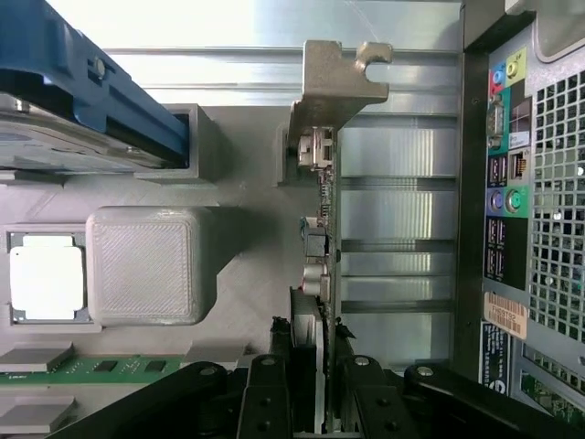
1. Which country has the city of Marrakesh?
Marrakesh is in Morocco.
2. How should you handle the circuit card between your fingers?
Hold it gently by its edges and avoid pressing on the components or contacts.
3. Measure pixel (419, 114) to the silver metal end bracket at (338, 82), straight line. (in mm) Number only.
148
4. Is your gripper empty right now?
No, it isn't.
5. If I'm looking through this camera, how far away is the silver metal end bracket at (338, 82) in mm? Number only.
100
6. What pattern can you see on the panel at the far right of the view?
It has a grid of small openings, like a metal mesh.
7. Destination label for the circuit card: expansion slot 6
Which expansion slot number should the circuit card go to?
The circuit card should go to expansion slot 6.
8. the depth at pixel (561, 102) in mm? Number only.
157
